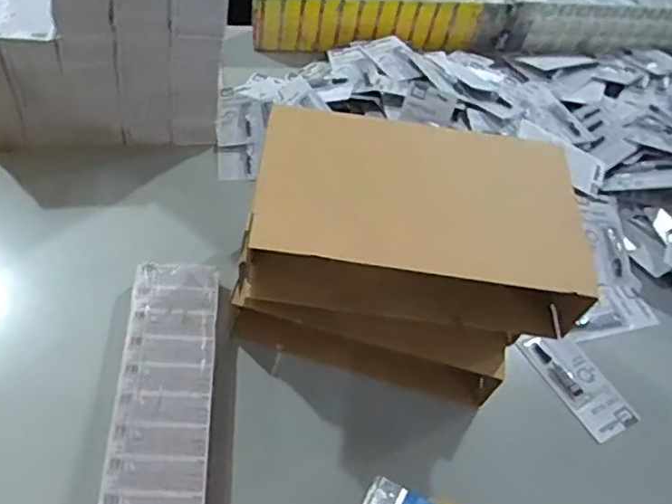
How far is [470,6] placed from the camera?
43.82 inches

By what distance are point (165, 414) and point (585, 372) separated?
0.550 m

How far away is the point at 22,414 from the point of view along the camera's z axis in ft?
2.199

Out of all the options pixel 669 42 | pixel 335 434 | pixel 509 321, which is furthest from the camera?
pixel 669 42

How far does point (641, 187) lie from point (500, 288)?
508 millimetres

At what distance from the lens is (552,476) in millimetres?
761

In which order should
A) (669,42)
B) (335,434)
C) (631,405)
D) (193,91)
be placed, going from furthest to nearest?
(669,42)
(193,91)
(631,405)
(335,434)

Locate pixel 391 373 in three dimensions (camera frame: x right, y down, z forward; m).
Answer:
(0.068, 0.154, 0.765)

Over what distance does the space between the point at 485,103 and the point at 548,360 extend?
41.9cm

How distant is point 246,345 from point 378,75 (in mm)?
521

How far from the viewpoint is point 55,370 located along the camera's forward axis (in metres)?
0.700

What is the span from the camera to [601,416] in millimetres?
795

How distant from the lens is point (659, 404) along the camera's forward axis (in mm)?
823

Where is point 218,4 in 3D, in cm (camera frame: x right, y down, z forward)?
(-16.0, -33.5, 79.6)

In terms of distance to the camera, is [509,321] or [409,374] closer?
[509,321]

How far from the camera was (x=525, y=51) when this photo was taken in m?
1.216

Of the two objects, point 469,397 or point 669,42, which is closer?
point 469,397

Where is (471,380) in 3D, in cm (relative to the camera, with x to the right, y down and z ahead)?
(16.7, 16.2, 77.1)

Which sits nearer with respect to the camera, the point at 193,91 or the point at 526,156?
the point at 526,156

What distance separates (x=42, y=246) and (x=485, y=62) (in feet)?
2.745

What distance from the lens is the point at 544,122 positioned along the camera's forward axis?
102.5cm

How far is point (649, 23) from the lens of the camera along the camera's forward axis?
4.032ft

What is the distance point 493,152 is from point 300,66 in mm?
565
